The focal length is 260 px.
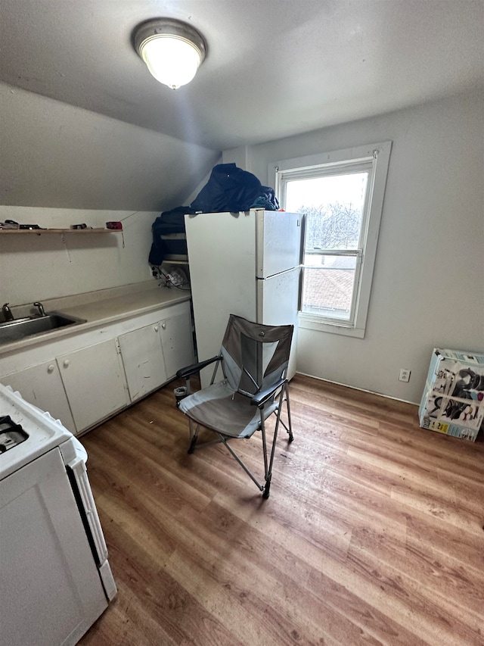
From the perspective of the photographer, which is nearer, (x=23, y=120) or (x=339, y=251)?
(x=23, y=120)

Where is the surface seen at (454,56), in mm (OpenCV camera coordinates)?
(1003, -1254, 1215)

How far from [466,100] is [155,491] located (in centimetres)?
308

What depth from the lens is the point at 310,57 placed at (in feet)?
3.92

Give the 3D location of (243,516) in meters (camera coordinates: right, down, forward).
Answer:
(0.01, 1.07, 1.43)

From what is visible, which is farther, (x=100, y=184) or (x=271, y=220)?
(x=100, y=184)

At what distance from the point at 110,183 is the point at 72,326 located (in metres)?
1.32

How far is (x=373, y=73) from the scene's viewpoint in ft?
4.41

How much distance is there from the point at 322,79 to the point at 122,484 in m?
2.62

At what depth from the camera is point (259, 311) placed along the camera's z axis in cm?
187

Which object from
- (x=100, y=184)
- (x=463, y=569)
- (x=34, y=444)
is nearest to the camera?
(x=34, y=444)

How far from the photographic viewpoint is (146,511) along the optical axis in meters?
1.47

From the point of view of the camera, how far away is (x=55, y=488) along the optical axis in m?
0.85

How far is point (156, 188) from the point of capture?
2.60m

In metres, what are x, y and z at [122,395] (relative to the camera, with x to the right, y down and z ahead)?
(-1.00, 0.61, 2.17)

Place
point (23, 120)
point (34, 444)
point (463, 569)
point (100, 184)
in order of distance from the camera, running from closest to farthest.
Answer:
point (34, 444) < point (463, 569) < point (23, 120) < point (100, 184)

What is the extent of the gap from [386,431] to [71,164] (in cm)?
310

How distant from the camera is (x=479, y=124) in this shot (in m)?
1.60

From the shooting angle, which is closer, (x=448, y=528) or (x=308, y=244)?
(x=448, y=528)

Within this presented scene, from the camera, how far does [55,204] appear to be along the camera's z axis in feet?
7.08

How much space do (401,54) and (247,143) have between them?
4.66ft

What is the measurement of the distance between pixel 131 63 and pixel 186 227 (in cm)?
92

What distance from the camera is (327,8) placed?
926mm
